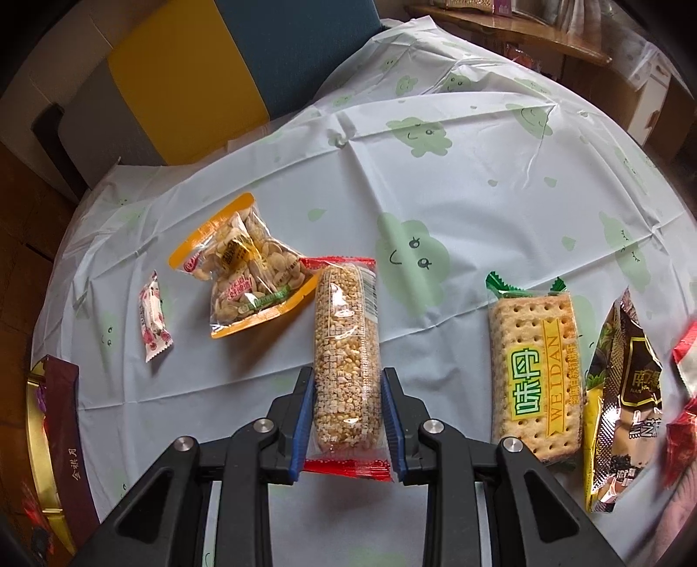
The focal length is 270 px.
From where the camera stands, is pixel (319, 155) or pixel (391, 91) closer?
pixel (319, 155)
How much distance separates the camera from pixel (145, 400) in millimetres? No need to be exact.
169
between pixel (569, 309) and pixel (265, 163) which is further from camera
pixel (265, 163)
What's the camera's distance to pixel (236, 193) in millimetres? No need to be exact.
216
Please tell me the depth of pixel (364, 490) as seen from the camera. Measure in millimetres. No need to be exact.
118
